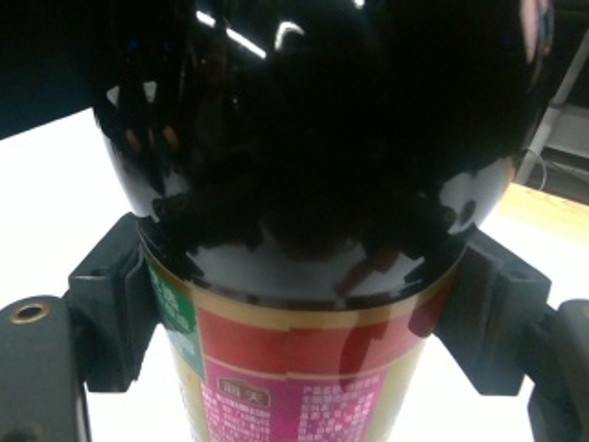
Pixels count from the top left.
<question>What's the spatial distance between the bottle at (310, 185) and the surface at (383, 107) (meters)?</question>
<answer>0.012 m</answer>
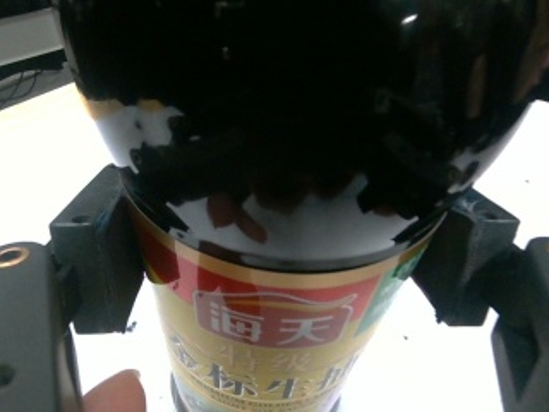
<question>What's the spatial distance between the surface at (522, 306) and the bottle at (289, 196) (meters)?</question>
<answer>0.055 m</answer>
